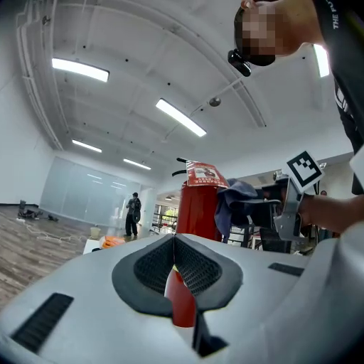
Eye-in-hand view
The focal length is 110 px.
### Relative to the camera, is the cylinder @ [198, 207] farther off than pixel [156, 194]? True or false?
False

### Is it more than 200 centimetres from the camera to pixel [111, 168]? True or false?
True

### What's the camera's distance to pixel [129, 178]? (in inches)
The camera is 201.2 inches from pixel [129, 178].

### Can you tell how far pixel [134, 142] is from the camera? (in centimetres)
It's 426.9 centimetres away.

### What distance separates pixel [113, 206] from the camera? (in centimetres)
Estimated at 439.9 centimetres.

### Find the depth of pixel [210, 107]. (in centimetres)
It's about 243.2 centimetres away.

